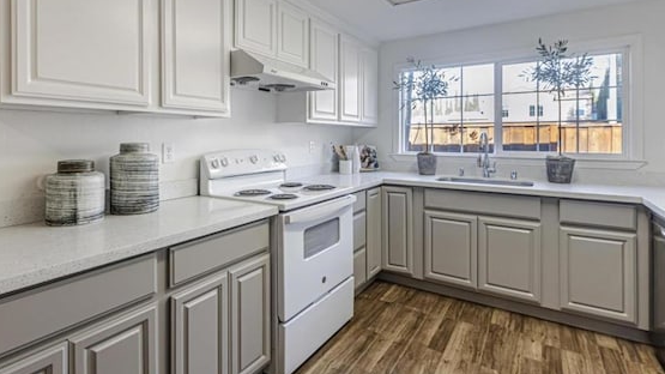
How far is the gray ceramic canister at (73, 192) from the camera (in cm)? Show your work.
Opposite edges: (73, 159), (73, 225)
True size: about 26.5 cm
Apparent size = 225 - 159 = 66 px
Focal length: about 360 px
Distance from the camera = focal length * true size / apparent size = 360 * 26.5 / 66 = 144.5 cm
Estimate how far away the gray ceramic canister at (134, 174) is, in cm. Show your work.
Opposite edges: (134, 142), (134, 214)
True size: about 33.7 cm
Apparent size = 214 - 142 = 72 px
Distance from the camera = focal length * true size / apparent size = 360 * 33.7 / 72 = 168.5 cm
